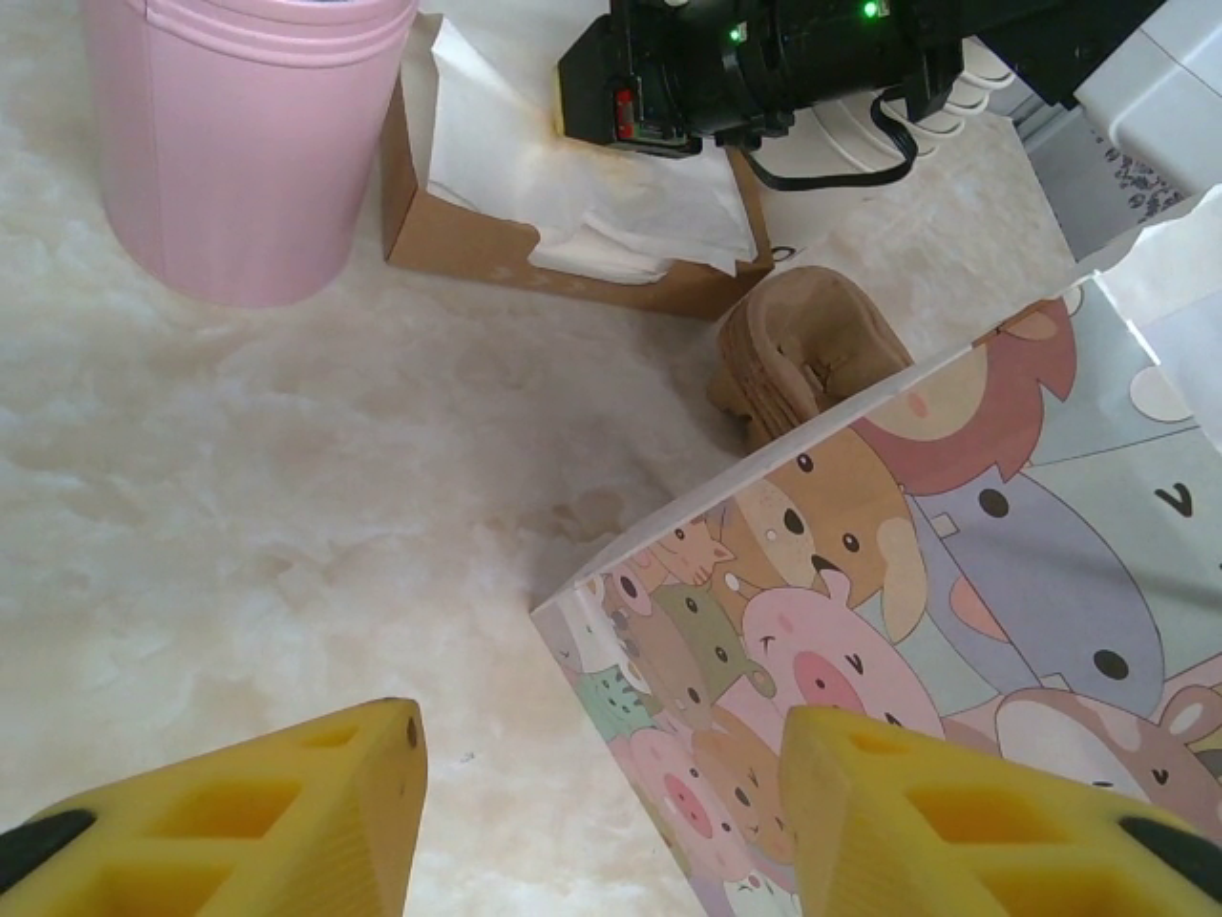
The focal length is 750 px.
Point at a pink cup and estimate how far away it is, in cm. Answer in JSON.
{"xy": [239, 106], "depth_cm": 23.8}
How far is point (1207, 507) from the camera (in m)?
0.118
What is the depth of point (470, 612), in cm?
33.0
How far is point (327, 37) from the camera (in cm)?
22.7
